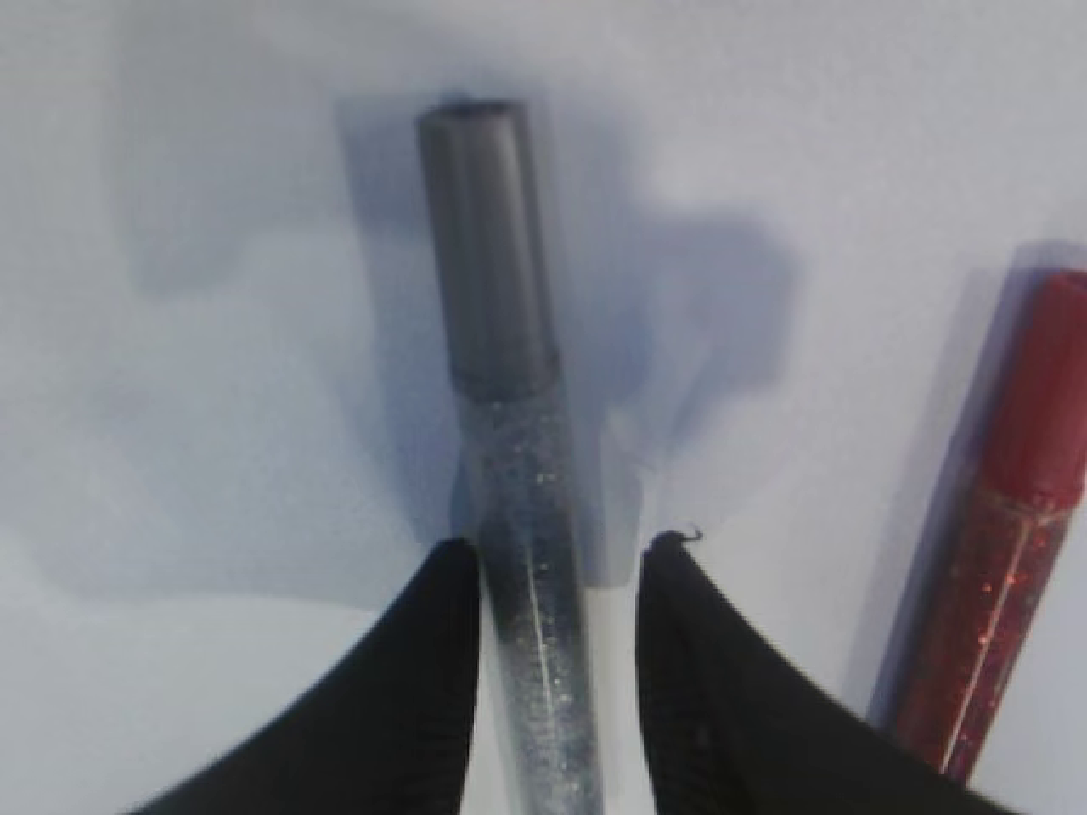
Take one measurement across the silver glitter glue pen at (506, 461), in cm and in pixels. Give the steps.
Real span: about 1.4 cm
Edge pixels: (467, 467), (570, 453)
Span in pixels = sqrt((570 - 467)^2 + (467 - 453)^2) = 104 px
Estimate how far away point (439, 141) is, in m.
0.095
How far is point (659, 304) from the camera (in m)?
0.113
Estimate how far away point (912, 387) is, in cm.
12.6
